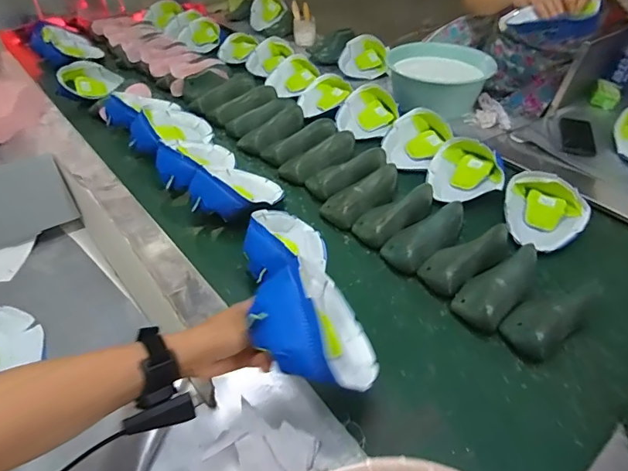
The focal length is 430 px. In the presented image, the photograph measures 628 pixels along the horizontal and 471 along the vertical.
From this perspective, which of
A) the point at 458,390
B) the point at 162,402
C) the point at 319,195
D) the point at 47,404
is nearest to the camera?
the point at 47,404

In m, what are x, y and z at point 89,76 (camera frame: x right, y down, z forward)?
(-0.677, -0.480, 1.351)

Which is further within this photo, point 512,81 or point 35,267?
point 512,81

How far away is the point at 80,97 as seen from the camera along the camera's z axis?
1299 mm

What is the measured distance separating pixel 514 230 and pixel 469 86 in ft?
1.706

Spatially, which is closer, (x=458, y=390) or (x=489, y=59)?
(x=458, y=390)

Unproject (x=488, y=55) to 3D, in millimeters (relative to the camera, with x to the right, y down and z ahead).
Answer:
(523, -538, 1285)

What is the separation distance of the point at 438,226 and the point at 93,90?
3.687 feet

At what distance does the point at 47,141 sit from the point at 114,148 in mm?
153

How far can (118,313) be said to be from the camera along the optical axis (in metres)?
0.711

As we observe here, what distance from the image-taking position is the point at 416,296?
0.773 m

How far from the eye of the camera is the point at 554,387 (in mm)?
627

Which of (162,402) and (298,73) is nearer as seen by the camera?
(162,402)

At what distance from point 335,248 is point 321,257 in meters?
0.053

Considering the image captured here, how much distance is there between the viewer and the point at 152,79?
1.487 m

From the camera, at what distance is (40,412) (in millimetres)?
364

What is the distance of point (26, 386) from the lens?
367mm

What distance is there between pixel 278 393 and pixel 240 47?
4.698ft

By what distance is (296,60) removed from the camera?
4.728ft

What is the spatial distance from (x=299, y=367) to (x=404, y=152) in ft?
2.564

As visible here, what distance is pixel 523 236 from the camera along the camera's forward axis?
33.99 inches

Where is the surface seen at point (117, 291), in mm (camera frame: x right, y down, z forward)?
(-328, 94, 733)

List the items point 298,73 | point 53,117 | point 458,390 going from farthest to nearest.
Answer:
point 298,73
point 53,117
point 458,390
